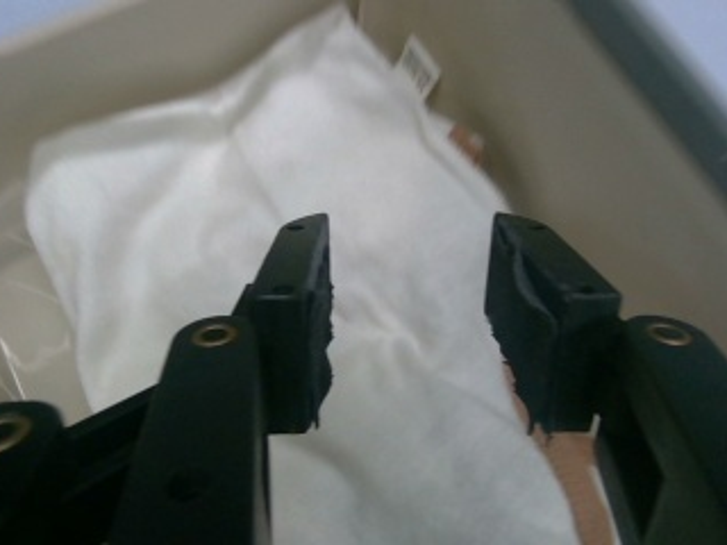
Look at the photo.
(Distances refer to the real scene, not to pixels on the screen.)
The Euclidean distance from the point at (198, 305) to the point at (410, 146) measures 10.3 centimeters.
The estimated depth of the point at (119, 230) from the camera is 18.0 centimeters.
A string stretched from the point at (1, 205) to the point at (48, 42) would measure 6.4 centimeters.
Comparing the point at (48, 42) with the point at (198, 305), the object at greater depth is the point at (198, 305).
